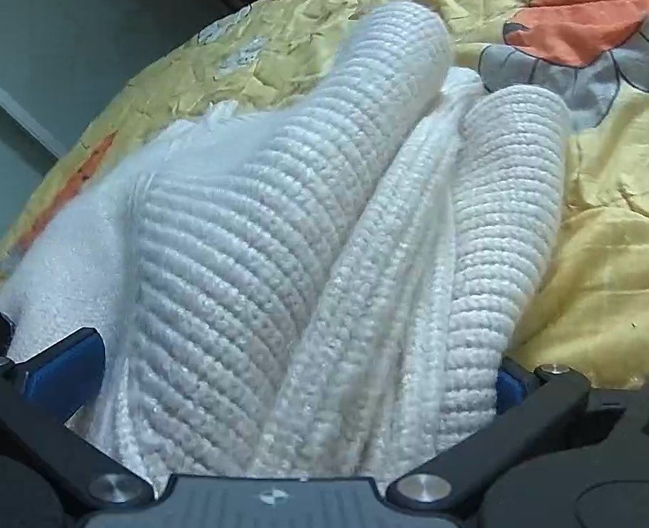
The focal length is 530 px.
Depth to pixel column 187, row 446, please.
(A) 0.159 meters
(B) 0.248 meters
(C) 0.102 meters
Answer: (C) 0.102 meters
Out of pixel column 22, row 76 and pixel column 458, row 202, which one is the farther away?
(A) pixel column 458, row 202
(B) pixel column 22, row 76
Answer: (B) pixel column 22, row 76
Give the depth of pixel column 393, row 331 relative to the camera.
(A) 0.402 meters
(B) 0.172 meters
(C) 0.112 meters
(D) 0.263 meters
Answer: (C) 0.112 meters
